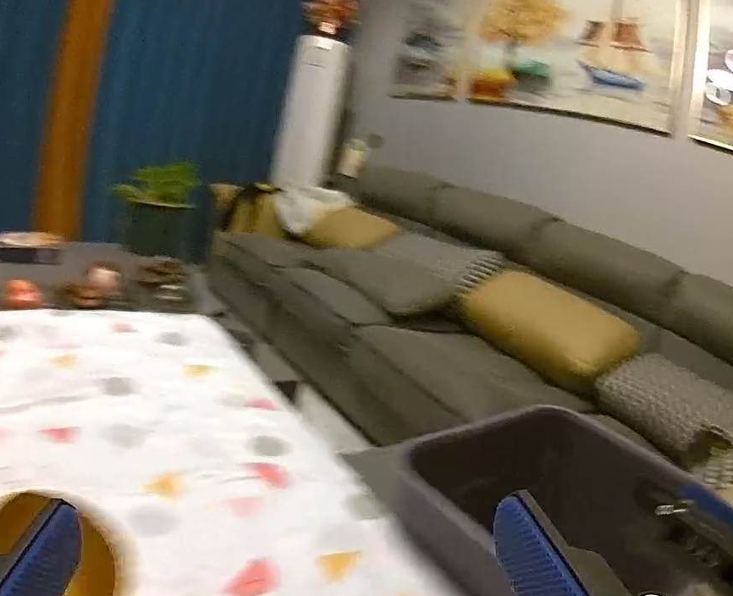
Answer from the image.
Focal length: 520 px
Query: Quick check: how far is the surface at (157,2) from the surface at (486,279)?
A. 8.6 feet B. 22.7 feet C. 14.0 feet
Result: A
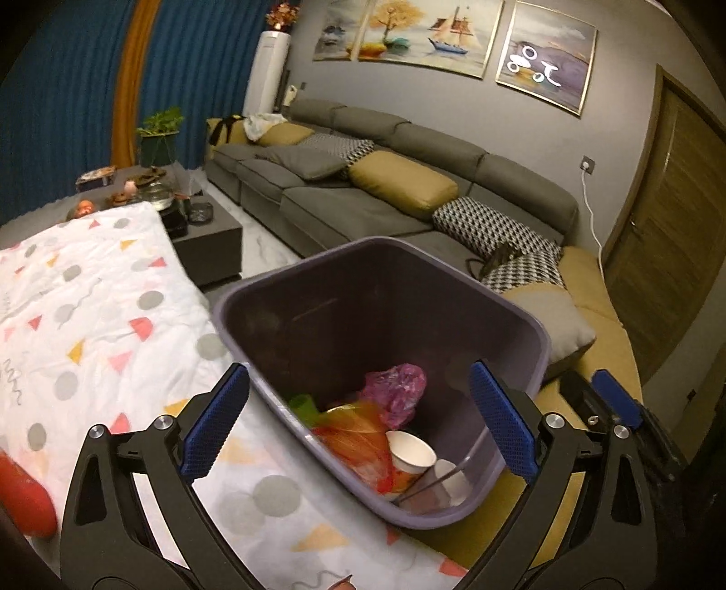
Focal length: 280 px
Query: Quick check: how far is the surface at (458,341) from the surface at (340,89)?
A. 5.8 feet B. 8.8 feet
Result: B
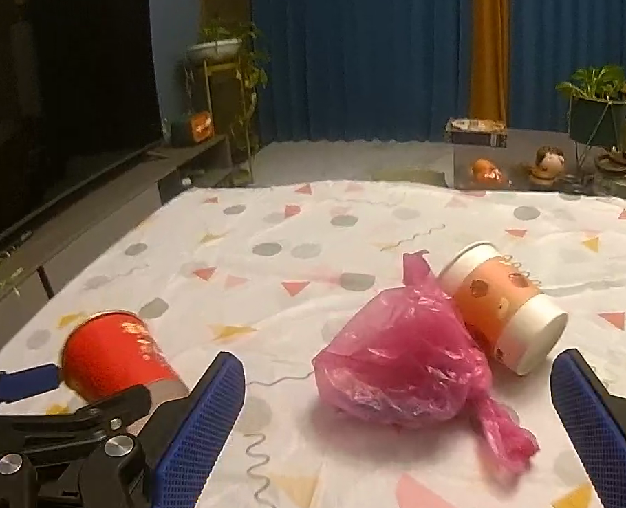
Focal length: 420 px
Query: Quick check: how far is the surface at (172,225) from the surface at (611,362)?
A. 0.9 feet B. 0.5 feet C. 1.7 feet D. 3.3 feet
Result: C
